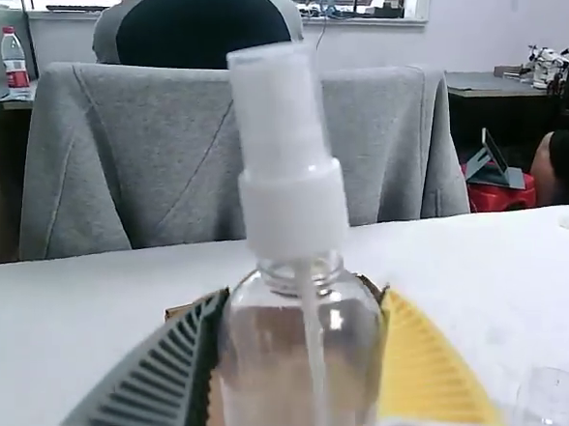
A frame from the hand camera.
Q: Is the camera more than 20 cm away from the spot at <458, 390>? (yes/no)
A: No.
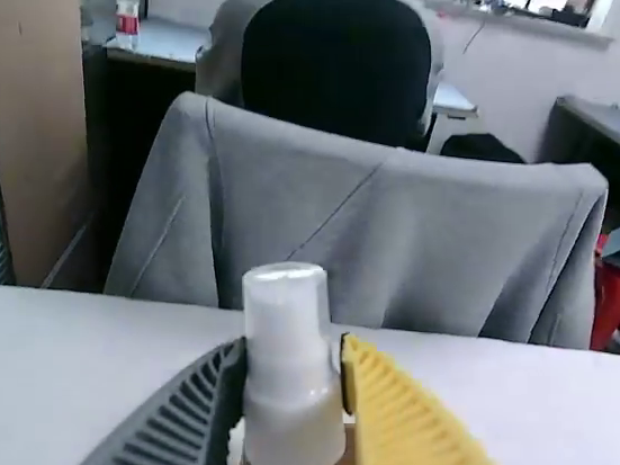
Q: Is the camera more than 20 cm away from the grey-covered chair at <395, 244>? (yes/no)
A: Yes.
